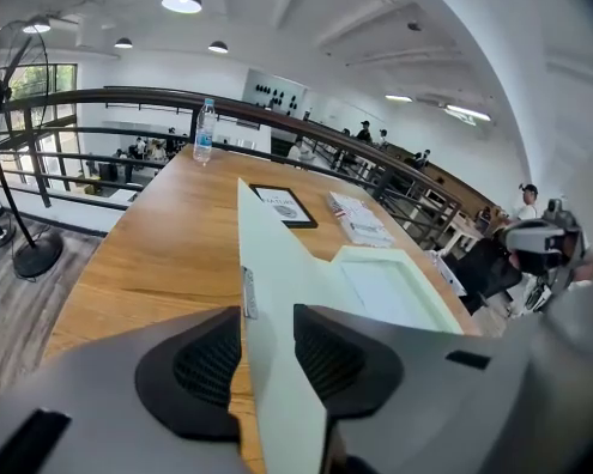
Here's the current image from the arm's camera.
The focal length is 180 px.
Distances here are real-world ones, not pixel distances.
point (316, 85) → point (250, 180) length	21.6 ft
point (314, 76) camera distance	15.3 ft
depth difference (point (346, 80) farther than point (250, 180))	14.0 ft
